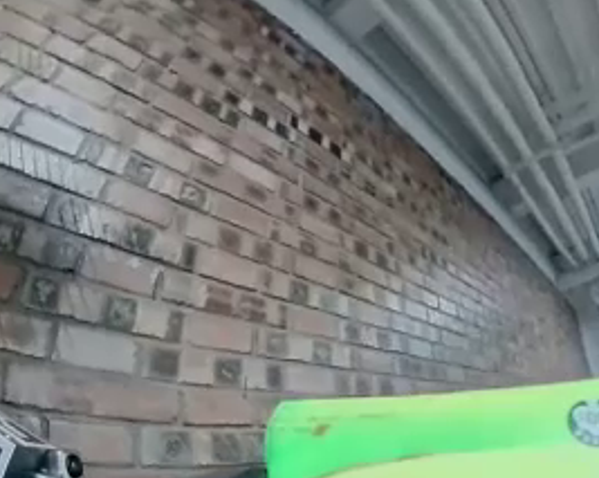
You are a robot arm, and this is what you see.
**Of the spot at pixel [279, 187] and the spot at pixel [496, 254], which is a longer way from the camera? Reply in plain English.**
Ranking the spot at pixel [279, 187] and the spot at pixel [496, 254] by depth, the farther comes out as the spot at pixel [496, 254].

**How far is the spot at pixel [409, 113] from me, looking through this camera? Reply in plain English.**
The spot at pixel [409, 113] is at a depth of 1.52 m.

**Quick check: how far is the spot at pixel [445, 50] from the spot at pixel [409, 113]? Reply in plain English.**
The vector from the spot at pixel [445, 50] to the spot at pixel [409, 113] has a length of 0.33 m.

**From where the camera sits, does the spot at pixel [517, 32] lie nearer than the spot at pixel [220, 447]?**
No

**Which is at a greater distance from the camera, the spot at pixel [445, 50] or the spot at pixel [566, 106]? Reply in plain English.**
Of the spot at pixel [445, 50] and the spot at pixel [566, 106], the more distant from the viewpoint is the spot at pixel [566, 106].

**Give an estimate of the distance between the spot at pixel [517, 32] and the spot at pixel [220, 447]. Reply in plain English.**
The distance of the spot at pixel [517, 32] from the spot at pixel [220, 447] is about 2.11 m.

**how far is the spot at pixel [496, 254] from the spot at pixel [566, 106] in real life
Reply in plain English.**
Taking depth into account, the spot at pixel [566, 106] and the spot at pixel [496, 254] are 1.08 m apart.

